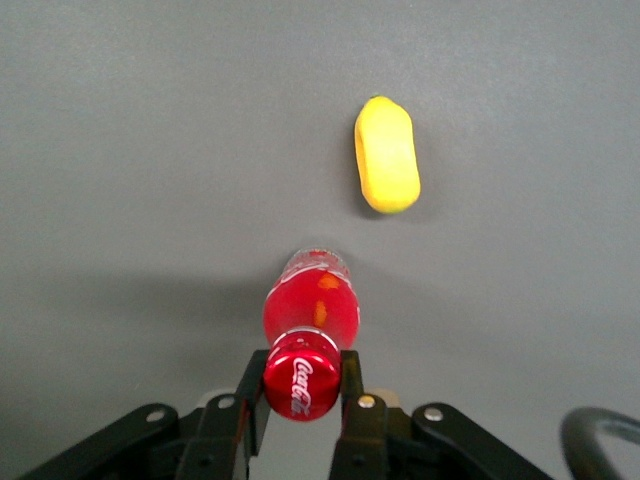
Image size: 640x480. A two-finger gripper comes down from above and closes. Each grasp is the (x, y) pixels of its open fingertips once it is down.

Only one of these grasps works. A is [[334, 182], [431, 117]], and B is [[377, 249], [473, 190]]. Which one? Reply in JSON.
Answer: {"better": "A", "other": "misses"}

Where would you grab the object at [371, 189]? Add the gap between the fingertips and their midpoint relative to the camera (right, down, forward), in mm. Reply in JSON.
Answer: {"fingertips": [[343, 162], [420, 150]], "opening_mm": 59, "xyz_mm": [43, -64, 292]}

